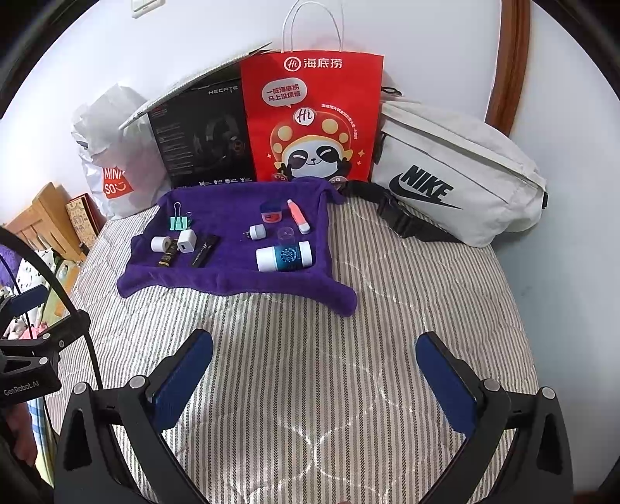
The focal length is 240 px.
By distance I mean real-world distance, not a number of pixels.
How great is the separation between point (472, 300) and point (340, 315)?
8.36 inches

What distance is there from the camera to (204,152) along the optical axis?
40.6 centimetres

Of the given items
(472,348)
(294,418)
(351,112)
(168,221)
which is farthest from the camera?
(168,221)

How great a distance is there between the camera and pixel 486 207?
0.303 meters

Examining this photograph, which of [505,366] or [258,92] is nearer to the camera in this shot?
[505,366]

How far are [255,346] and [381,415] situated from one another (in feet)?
0.576

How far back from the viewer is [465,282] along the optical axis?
0.331 metres

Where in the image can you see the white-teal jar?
(285, 256)

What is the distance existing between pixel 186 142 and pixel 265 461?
54.0 centimetres

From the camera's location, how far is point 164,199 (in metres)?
0.415

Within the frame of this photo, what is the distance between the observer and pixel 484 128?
25.7 cm

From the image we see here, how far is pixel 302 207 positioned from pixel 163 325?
1.003 feet

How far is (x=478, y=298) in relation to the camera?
313 millimetres

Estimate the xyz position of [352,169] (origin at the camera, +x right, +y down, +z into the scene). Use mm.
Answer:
(72, -184, 435)

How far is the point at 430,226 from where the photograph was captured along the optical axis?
36.7 cm

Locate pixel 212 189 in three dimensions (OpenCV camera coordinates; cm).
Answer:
(-20.5, -14.8, 42.8)

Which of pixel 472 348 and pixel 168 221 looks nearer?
pixel 472 348

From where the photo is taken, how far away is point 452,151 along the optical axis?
304 millimetres
